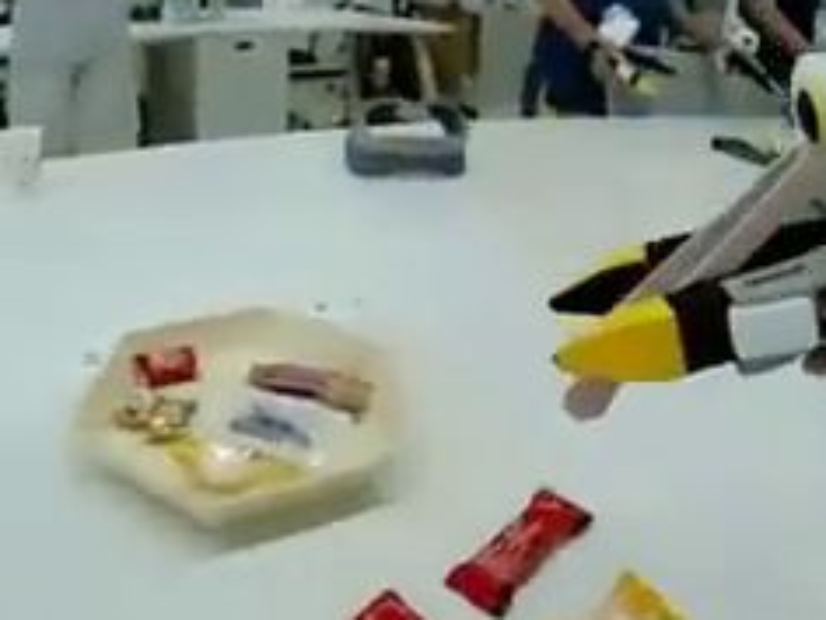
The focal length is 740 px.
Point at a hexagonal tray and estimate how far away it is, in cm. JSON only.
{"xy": [236, 341], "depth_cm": 53.5}
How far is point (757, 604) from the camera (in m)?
0.350
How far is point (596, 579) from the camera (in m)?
0.368
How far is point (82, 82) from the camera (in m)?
2.156
